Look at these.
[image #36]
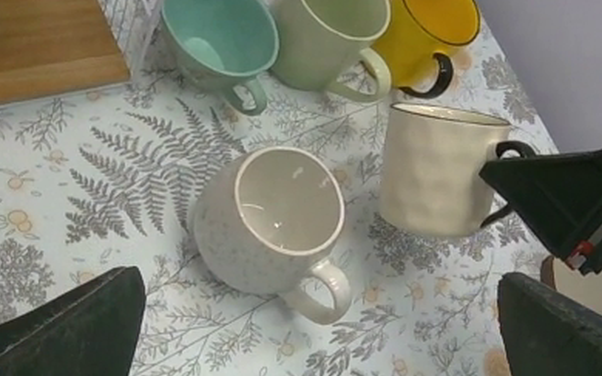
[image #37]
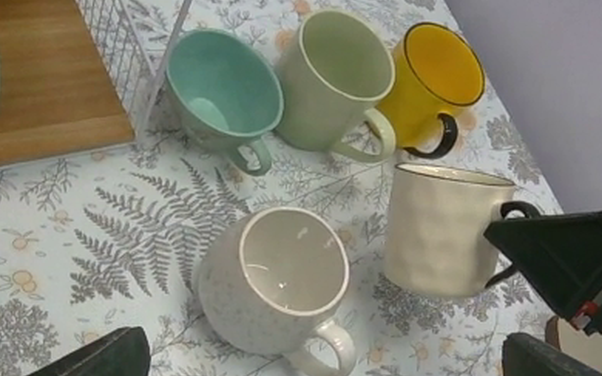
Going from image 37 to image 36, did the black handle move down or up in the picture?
up
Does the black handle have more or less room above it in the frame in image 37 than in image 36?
more
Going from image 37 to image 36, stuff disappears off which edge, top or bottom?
top
